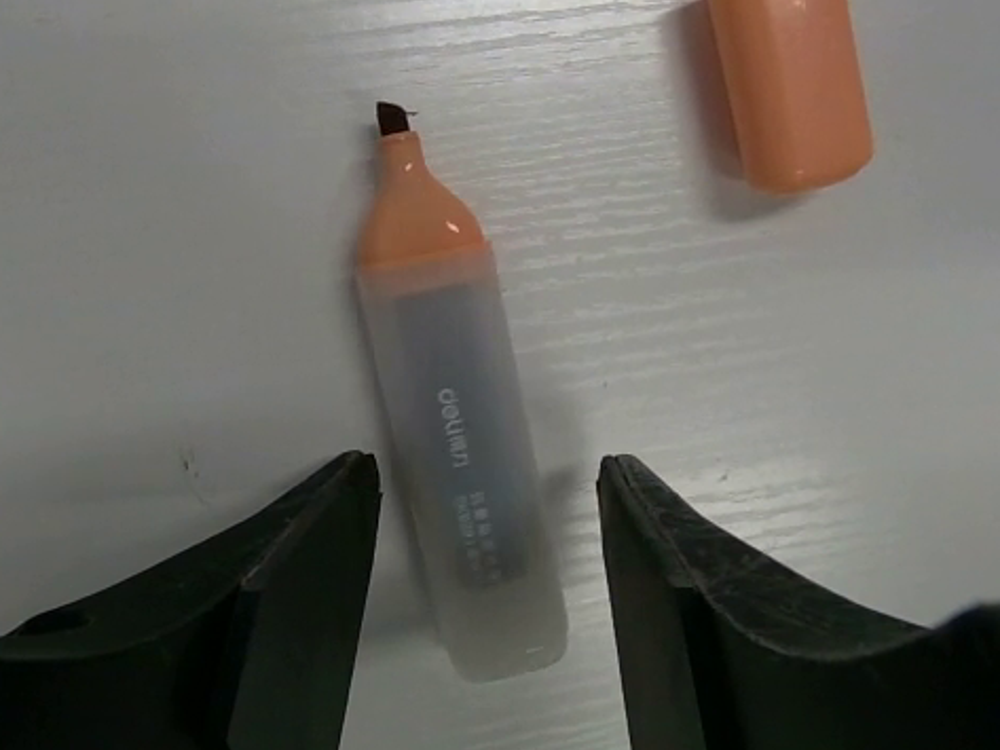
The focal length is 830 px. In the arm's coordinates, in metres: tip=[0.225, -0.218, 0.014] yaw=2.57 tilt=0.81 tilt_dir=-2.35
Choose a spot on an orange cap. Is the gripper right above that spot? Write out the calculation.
Orange cap: pixel (779, 13)
Going straight down, the gripper lands at: (481, 468)
Gap right in the image: about 0.049 m
Gap up in the image: about 0.078 m
Image right, in the arm's axes = (cos(yaw), sin(yaw)) = (cos(2.57), sin(2.57)) = (-0.841, 0.541)
Image up, in the arm's axes = (-sin(yaw), cos(yaw)) = (-0.541, -0.841)
Move = gap right * image right + gap up * image up = 0.049 * (-0.841, 0.541) + 0.078 * (-0.541, -0.841) = (-0.083, -0.039) m
New position = tip + move = (0.225, -0.218) + (-0.083, -0.039) = (0.142, -0.257) m
Distance to move = sqrt((-0.083)^2 + (-0.039)^2) = 0.092 m
Lined up (within 0.02 m)? 0.092 >= 0.02, so no
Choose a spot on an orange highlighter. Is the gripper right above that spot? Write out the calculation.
Orange highlighter: pixel (436, 324)
Going straight down, the gripper lands at: (481, 468)
Gap right in the image: about -0.007 m
Gap up in the image: about 0.026 m
Image right, in the arm's axes = (cos(yaw), sin(yaw)) = (cos(2.57), sin(2.57)) = (-0.841, 0.541)
Image up, in the arm's axes = (-sin(yaw), cos(yaw)) = (-0.541, -0.841)
Move = gap right * image right + gap up * image up = -0.007 * (-0.841, 0.541) + 0.026 * (-0.541, -0.841) = (-0.008, -0.026) m
New position = tip + move = (0.225, -0.218) + (-0.008, -0.026) = (0.217, -0.244) m
Distance to move = sqrt((-0.008)^2 + (-0.026)^2) = 0.027 m
Lined up (within 0.02 m)? 0.027 >= 0.02, so no
